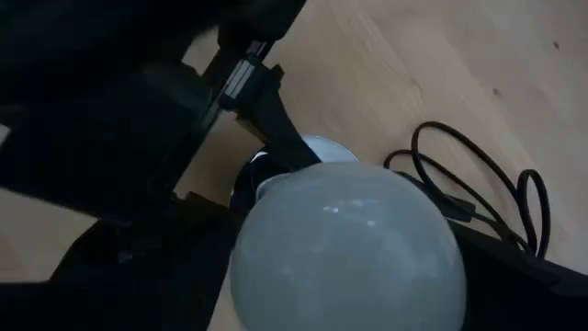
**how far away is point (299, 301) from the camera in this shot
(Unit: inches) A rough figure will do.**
Point (299, 301) appears at a camera distance of 3 inches.

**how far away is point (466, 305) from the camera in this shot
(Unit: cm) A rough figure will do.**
Seen from the camera, point (466, 305) lies at a depth of 8 centimetres.

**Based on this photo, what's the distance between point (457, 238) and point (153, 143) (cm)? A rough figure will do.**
distance from point (457, 238) to point (153, 143) is roughly 9 centimetres

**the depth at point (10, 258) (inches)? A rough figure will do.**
Point (10, 258) appears at a camera distance of 8 inches.

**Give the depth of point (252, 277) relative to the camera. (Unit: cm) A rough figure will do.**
The z-distance from the camera to point (252, 277) is 8 centimetres.

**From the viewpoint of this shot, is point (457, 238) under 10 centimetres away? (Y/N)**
Y.

